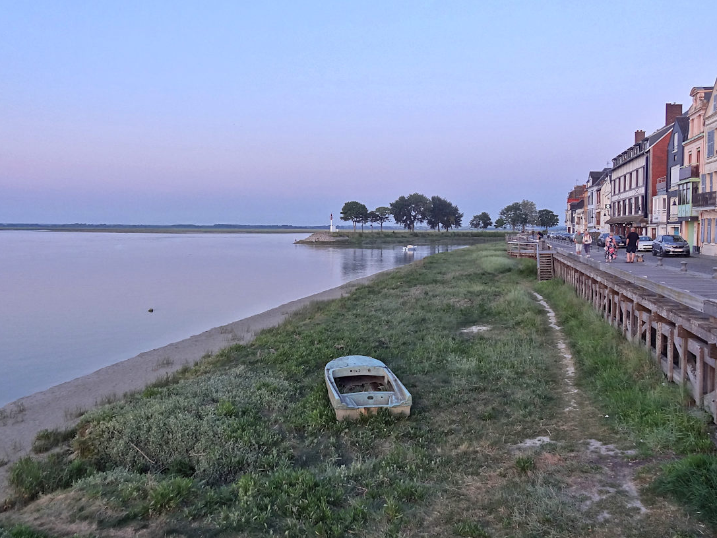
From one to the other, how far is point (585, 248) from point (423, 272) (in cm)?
1313

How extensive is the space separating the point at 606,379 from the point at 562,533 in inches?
225

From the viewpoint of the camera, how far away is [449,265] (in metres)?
50.6

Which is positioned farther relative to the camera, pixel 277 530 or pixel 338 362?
pixel 338 362

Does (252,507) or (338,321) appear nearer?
(252,507)

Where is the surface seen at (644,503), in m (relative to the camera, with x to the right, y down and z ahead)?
(3.22, 2.64, 5.89)

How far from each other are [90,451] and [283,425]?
327 cm

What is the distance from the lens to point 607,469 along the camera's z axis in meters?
6.89

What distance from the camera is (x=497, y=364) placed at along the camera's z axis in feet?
42.7

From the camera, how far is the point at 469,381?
11831 millimetres

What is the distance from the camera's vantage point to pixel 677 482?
19.6 feet

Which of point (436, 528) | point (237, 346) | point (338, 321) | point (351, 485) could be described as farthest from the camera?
point (338, 321)

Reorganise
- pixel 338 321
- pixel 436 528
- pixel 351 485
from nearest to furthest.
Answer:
pixel 436 528 < pixel 351 485 < pixel 338 321

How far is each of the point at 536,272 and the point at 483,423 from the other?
31578mm

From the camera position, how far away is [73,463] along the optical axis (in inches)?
346

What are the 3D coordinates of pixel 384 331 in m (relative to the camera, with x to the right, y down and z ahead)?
(0.91, 2.16, 18.46)

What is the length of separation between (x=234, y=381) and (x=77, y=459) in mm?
4137

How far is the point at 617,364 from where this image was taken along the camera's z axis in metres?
11.0

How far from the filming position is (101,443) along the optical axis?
9.51m

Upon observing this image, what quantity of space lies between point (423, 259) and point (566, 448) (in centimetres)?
5665

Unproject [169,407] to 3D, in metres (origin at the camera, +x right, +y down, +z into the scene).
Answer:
(-3.73, 2.75, 10.77)

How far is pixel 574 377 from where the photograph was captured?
1171 cm

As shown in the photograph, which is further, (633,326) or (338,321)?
(338,321)
